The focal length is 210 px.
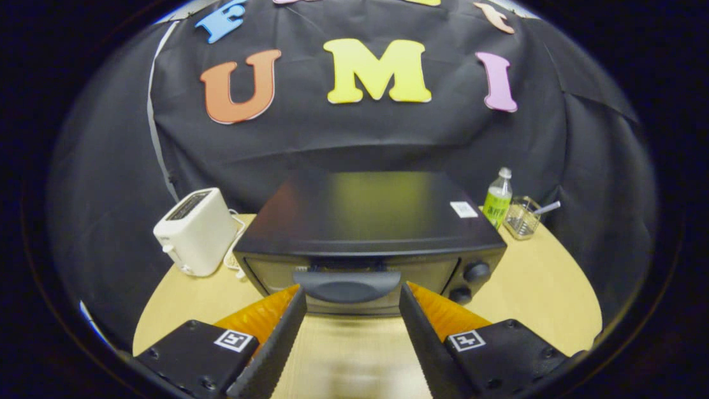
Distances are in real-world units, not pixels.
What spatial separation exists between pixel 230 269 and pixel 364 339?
1.190ft

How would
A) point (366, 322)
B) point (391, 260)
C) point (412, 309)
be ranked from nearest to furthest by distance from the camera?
point (412, 309)
point (391, 260)
point (366, 322)

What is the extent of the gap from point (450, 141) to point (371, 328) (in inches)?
29.20

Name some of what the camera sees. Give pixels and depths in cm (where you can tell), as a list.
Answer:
- clear cup [523, 218]
- glass door [349, 276]
- green-labelled bottle [498, 199]: 37.1 cm
- black toaster oven [369, 230]: 22.1 cm
- pale wooden table [533, 288]
- white slot toaster [196, 230]: 34.7 cm

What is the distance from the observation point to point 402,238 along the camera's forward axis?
207mm

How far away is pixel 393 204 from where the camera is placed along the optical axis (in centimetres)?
27.0

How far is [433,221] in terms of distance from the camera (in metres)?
0.232

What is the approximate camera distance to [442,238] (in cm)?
20.2

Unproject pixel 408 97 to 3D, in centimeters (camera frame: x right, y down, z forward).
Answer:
(19.2, -42.4, 63.6)

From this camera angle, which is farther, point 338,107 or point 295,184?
point 338,107

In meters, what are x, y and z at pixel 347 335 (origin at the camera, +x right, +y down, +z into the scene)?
(-0.011, 0.243, 0.253)

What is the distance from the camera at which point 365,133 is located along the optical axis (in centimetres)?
69.2

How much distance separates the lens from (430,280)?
0.208m

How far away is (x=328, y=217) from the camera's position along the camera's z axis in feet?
0.816

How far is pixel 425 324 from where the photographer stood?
86 millimetres

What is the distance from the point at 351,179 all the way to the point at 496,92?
80.0 cm

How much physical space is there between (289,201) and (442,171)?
653 mm

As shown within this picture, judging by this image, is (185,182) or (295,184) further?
(185,182)
